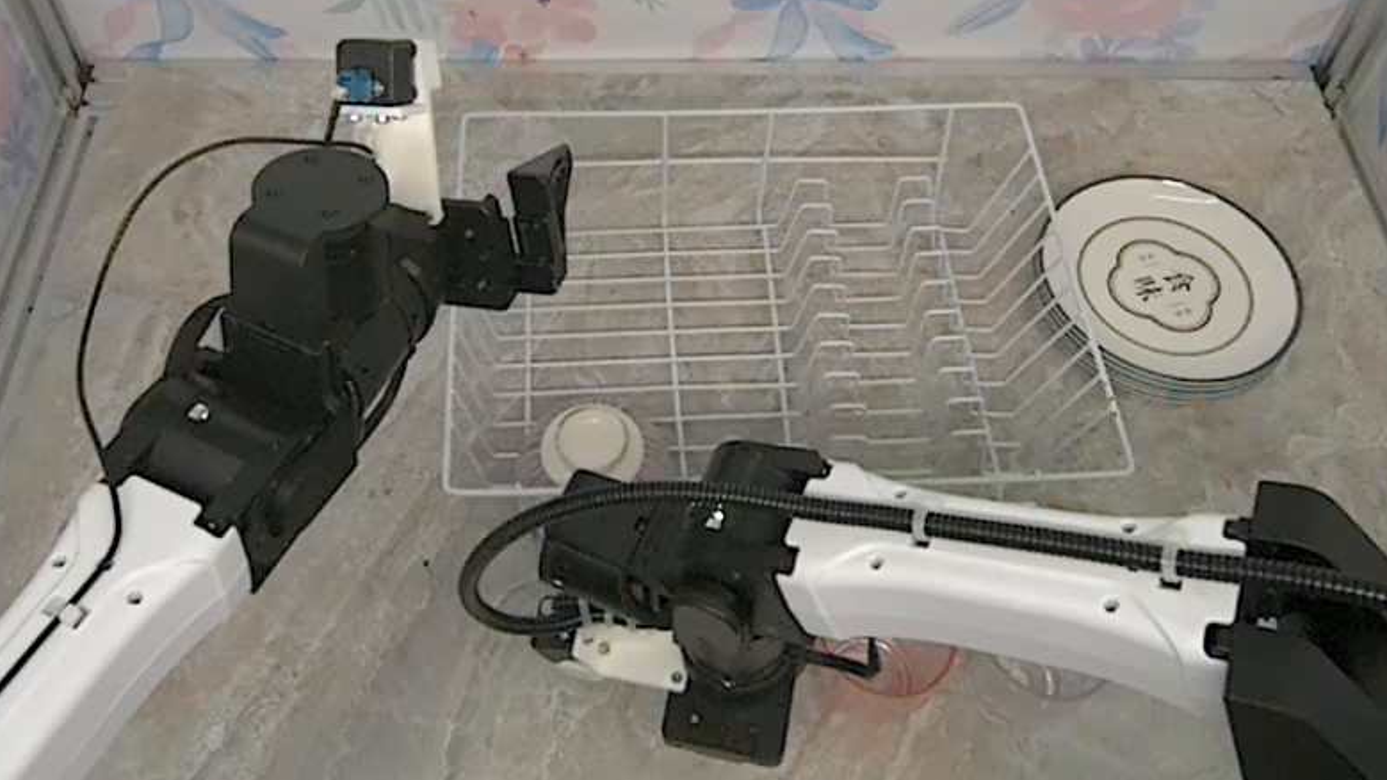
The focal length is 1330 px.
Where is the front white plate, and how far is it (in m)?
(1170, 278), 1.048 m
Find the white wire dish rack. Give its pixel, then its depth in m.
(867, 294), 1.081 m
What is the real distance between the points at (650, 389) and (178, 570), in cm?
55.0
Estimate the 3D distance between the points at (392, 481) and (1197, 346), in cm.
61.1
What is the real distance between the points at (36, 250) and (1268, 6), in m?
1.12
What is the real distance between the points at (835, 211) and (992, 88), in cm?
21.8
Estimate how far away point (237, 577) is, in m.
0.52
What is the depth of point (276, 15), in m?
1.22
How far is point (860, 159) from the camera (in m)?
1.17
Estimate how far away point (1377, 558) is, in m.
0.50
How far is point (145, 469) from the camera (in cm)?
52.5
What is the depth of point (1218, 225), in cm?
106.8
